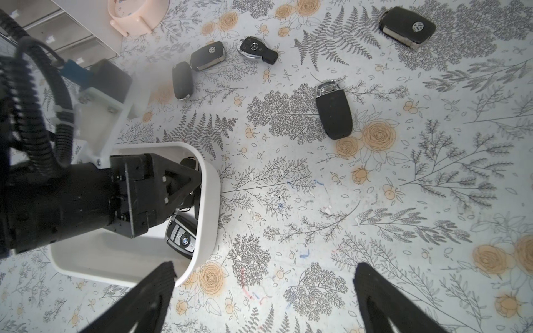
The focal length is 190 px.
> With x increasing toward the image's left edge, which of the BMW fob near (182,238) or the VW fob near (408,25) has the larger x? Return JSON.
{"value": "the BMW fob"}
> If a robot asked for the rightmost of the BMW fob near (182,238) and the VW fob near (408,25) picked the BMW fob near (182,238), did it make a mistake? Return JSON.
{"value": "yes"}
> With image rows numbered from the top starting at zero, is the row number of the VW fob near (408,25) smaller than that of the BMW fob near (182,238)? Return JSON.
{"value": "yes"}
